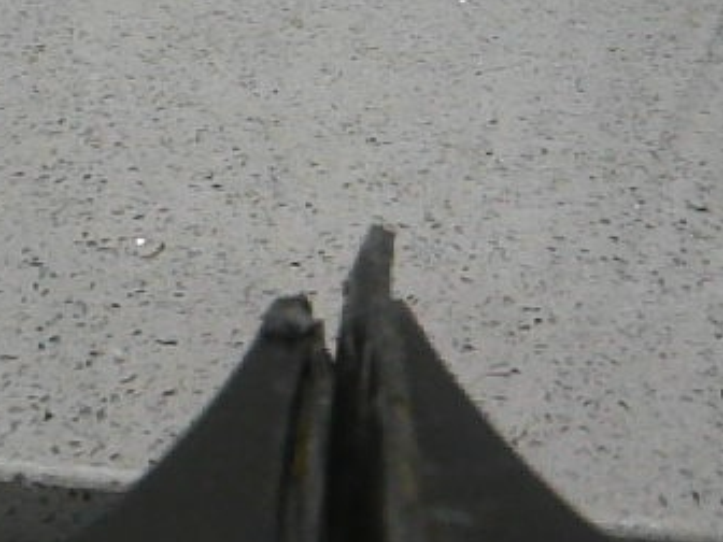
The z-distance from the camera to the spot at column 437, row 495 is 79 millimeters.
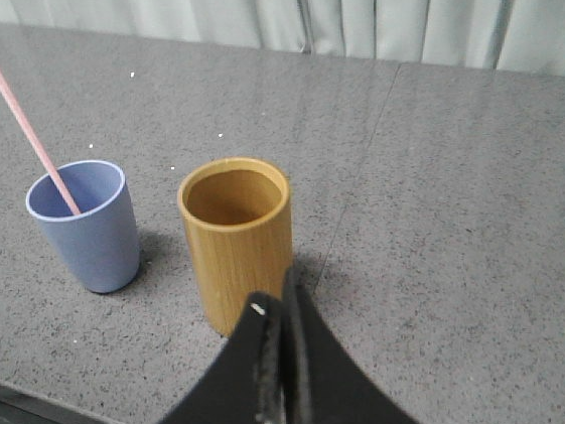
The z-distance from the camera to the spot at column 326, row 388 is 76 millimeters.
